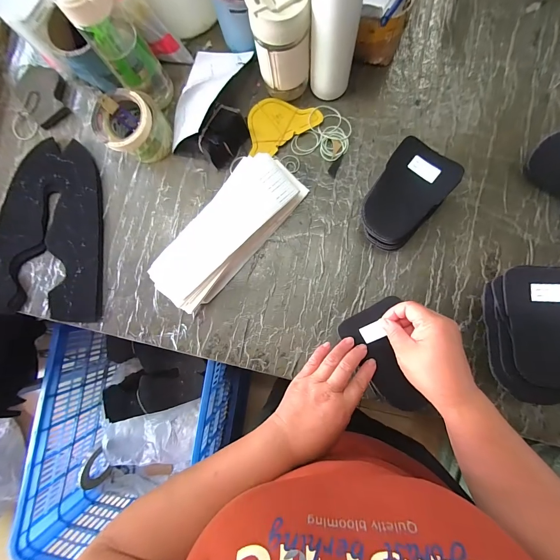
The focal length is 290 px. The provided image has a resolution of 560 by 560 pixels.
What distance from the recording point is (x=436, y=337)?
30.5 centimetres

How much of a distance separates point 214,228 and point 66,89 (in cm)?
41.0

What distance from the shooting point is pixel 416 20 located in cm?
48.8

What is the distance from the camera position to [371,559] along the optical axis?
191 millimetres

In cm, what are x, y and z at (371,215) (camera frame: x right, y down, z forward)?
(12.8, -8.9, 40.4)

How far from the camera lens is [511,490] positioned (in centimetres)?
25.8

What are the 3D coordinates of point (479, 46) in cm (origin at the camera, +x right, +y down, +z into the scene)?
(33.1, -38.8, 48.1)

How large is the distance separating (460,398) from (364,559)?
171mm

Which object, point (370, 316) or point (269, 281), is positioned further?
point (269, 281)

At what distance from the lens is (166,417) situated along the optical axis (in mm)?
840

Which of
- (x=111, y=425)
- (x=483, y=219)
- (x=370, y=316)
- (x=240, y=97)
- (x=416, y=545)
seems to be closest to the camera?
(x=416, y=545)

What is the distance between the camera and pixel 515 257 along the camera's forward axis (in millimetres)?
453

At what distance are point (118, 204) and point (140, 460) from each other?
0.761 m

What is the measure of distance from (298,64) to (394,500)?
55.1 centimetres

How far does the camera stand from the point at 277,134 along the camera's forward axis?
0.498m

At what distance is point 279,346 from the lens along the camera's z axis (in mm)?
478

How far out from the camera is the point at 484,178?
18.36 inches

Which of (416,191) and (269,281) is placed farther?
(269,281)

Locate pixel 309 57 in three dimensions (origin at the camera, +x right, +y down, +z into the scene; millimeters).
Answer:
(45, -343, 447)

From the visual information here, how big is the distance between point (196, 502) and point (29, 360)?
2.700 feet

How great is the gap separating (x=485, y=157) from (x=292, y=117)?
322mm

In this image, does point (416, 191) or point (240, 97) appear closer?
point (416, 191)

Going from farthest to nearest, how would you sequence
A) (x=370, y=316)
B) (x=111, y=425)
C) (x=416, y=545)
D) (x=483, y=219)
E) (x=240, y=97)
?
(x=111, y=425)
(x=240, y=97)
(x=483, y=219)
(x=370, y=316)
(x=416, y=545)
